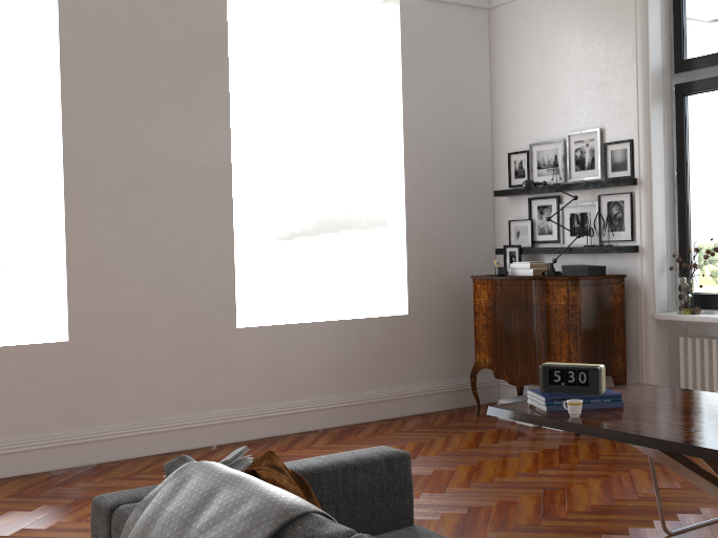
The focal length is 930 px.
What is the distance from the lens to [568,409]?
3816 mm

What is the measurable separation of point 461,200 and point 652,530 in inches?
167

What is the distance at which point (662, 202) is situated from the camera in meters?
7.14

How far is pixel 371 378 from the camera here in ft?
25.9

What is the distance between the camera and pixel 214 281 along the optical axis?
23.3ft

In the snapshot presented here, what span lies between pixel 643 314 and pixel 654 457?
357 centimetres

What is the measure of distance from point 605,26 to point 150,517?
5918 millimetres

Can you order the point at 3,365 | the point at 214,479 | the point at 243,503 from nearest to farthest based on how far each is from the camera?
the point at 243,503 < the point at 214,479 < the point at 3,365

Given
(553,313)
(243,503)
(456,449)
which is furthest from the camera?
(553,313)

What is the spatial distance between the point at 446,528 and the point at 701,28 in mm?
4390

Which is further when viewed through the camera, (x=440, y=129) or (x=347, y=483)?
(x=440, y=129)

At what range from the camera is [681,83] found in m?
7.12

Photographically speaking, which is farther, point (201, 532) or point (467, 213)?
point (467, 213)

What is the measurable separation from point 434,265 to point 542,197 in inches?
44.0

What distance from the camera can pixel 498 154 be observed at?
28.1 ft

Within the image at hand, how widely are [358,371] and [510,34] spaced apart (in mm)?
3327

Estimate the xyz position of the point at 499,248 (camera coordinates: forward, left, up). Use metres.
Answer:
(8.59, -1.30, 0.19)

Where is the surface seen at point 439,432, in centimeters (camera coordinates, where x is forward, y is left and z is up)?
(732, -63, -129)

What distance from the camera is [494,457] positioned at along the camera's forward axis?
6396mm

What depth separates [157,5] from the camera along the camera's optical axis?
22.5ft

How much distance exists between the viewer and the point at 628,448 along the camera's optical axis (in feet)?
21.5

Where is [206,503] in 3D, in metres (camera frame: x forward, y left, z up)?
(2.70, 0.44, -0.68)

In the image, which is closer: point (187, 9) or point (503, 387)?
point (187, 9)
